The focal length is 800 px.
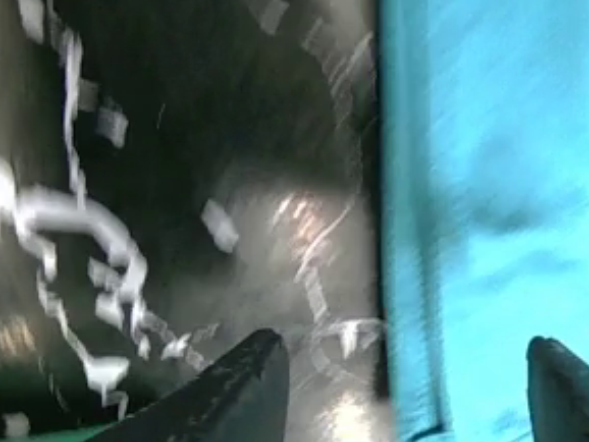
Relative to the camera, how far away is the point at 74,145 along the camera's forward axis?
0.146 meters

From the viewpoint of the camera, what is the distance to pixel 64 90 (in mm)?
142

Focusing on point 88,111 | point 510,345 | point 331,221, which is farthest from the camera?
point 510,345

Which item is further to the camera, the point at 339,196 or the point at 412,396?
the point at 412,396

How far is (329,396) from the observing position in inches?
7.35

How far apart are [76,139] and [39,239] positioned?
2.1 cm

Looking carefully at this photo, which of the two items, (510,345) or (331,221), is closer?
(331,221)

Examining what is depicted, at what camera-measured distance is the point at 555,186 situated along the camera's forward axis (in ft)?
0.567

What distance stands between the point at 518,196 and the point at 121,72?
3.39 inches

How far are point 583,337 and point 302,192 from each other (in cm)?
8.5

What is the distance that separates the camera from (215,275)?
0.541 ft

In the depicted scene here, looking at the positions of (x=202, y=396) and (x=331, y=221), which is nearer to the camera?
(x=202, y=396)

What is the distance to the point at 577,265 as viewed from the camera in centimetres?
18.4

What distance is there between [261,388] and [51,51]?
6.6 cm

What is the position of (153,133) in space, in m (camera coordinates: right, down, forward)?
(-0.024, -0.016, 0.149)

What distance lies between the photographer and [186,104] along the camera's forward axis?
14.8 cm

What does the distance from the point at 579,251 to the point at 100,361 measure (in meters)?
0.110

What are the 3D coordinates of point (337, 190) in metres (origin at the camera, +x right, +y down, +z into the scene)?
(0.009, -0.006, 0.162)

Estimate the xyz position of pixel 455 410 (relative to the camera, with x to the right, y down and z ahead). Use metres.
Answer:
(0.039, 0.046, 0.188)

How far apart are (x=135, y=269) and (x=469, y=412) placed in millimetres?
87

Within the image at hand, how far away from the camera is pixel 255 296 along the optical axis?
16.9cm

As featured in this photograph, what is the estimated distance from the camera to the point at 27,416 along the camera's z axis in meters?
0.169

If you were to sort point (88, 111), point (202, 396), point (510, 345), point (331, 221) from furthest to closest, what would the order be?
point (510, 345) > point (331, 221) > point (88, 111) > point (202, 396)
